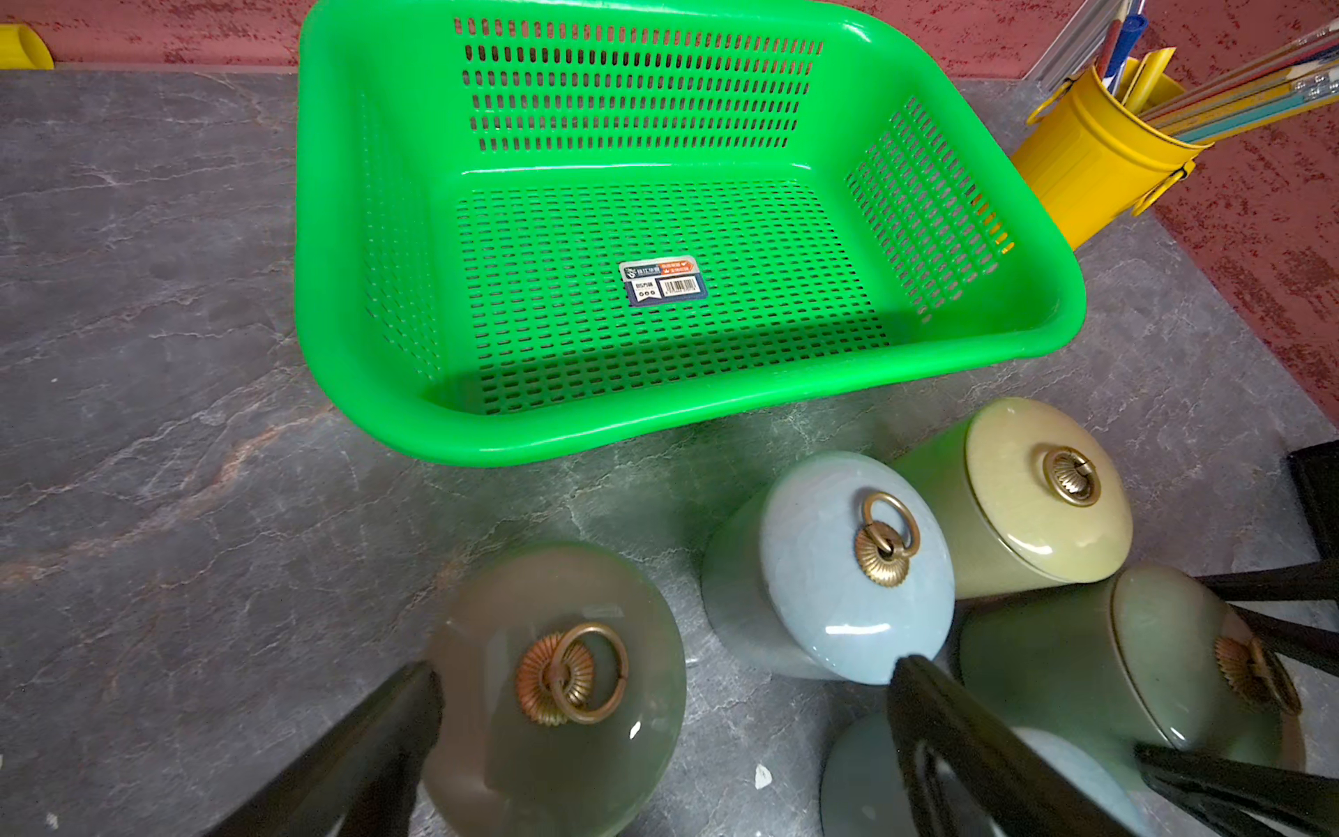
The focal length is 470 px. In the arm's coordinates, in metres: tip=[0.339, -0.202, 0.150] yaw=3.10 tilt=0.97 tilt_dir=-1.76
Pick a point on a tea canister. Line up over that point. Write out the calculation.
Tea canister: pixel (1015, 478)
Going straight down, the gripper lands at: (631, 680)
Error right in the image ≈ 0.163 m
Error up in the image ≈ 0.071 m
Image right, in the arm's axes = (cos(yaw), sin(yaw)) = (cos(3.10), sin(3.10)) = (-0.999, 0.042)
Image up, in the arm's axes = (-sin(yaw), cos(yaw)) = (-0.042, -0.999)
Move = error right * image right + error up * image up = 0.163 * (-0.999, 0.042) + 0.071 * (-0.042, -0.999) = (-0.166, -0.064) m
Target = tip + move = (0.339, -0.202) + (-0.166, -0.064) = (0.173, -0.266) m
Distance to move = sqrt((-0.166)^2 + (-0.064)^2) = 0.178 m
Lined up already (within 0.02 m)? 0.178 >= 0.02, so no
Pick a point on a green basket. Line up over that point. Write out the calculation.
Green basket: pixel (527, 146)
Going straight down, the gripper lands at: (631, 680)
Error right in the image ≈ -0.071 m
Error up in the image ≈ 0.301 m
Image right, in the arm's axes = (cos(yaw), sin(yaw)) = (cos(3.10), sin(3.10)) = (-0.999, 0.042)
Image up, in the arm's axes = (-sin(yaw), cos(yaw)) = (-0.042, -0.999)
Move = error right * image right + error up * image up = -0.071 * (-0.999, 0.042) + 0.301 * (-0.042, -0.999) = (0.058, -0.304) m
Target = tip + move = (0.339, -0.202) + (0.058, -0.304) = (0.397, -0.506) m
Distance to move = sqrt(0.058^2 + (-0.304)^2) = 0.309 m
Lined up already (within 0.02 m)? 0.309 >= 0.02, so no
